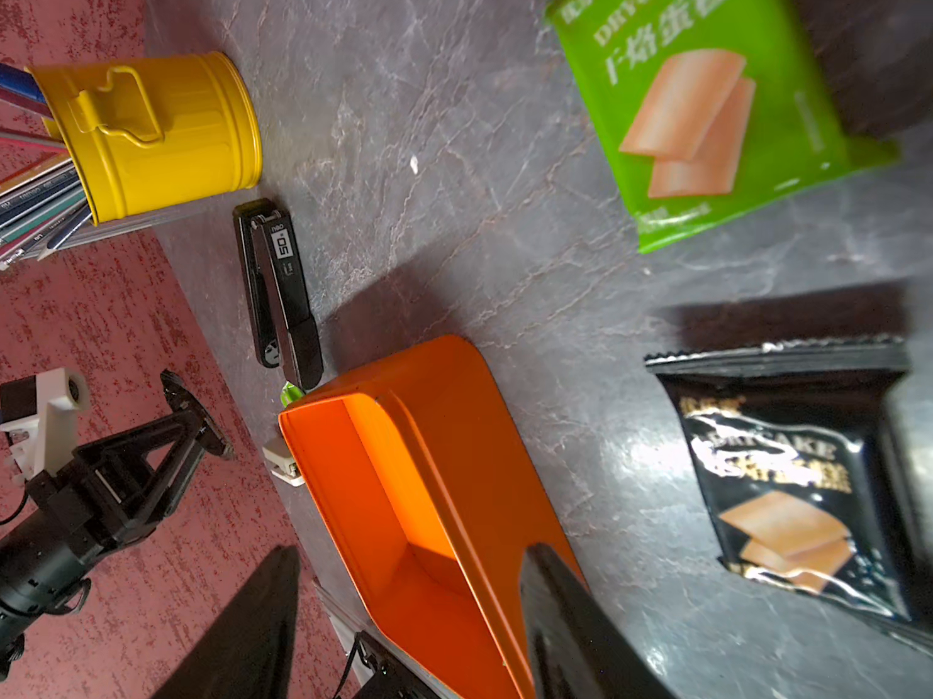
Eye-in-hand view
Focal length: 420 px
Query: If the picture were flipped upside down, would the black packet at (795, 453) be above the green packet at (686, 47)?
Result: yes
Query: Plotting raw top-origin pixel (x, y) centers on a standard y-up chart, which point sits nearer the chart's top, the black packet at (795, 453) or the green packet at (686, 47)?
Result: the black packet
Query: If I poke the green packet at (686, 47) on its left side, will it slide toward the centre of the photo?
Result: no
Query: To keep the green packet at (686, 47) in the shot while discarding one half, right or left, which half goes?
Result: left
Query: If the robot turns its camera a little to the left, does the black packet at (795, 453) move toward the middle of the view?
Result: no
